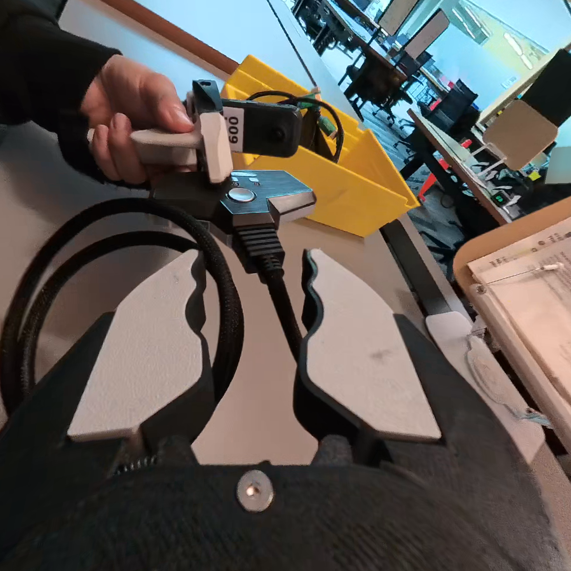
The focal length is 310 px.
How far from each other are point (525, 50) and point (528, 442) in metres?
6.928

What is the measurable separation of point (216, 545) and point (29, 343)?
5.76 inches

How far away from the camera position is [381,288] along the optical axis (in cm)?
51.3

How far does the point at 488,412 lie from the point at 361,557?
0.139 ft

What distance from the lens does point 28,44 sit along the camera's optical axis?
207 millimetres

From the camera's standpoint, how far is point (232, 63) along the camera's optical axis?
62.7 centimetres

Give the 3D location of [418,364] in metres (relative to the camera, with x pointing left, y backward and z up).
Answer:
(-0.032, -0.081, -0.019)

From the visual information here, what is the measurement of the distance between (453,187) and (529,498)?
218.9 cm

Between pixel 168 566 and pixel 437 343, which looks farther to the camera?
pixel 437 343

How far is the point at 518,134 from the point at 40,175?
7.008 ft

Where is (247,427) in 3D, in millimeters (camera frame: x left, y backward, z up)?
(32, -253, -112)

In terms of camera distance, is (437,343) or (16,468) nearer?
(16,468)

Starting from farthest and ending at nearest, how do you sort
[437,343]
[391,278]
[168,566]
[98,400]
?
[391,278] → [437,343] → [98,400] → [168,566]

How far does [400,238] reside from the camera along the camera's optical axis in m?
0.683

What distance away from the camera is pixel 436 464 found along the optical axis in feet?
0.203

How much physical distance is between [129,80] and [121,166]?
0.061m

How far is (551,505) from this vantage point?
1.514 ft

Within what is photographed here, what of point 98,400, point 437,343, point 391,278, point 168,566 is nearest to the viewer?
point 168,566

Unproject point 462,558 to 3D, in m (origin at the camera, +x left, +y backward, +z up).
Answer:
(-0.024, -0.048, -0.037)

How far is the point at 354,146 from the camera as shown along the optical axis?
2.061 ft

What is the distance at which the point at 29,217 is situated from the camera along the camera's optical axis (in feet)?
0.749

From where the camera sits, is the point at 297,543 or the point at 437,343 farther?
the point at 437,343

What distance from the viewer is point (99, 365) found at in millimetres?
72
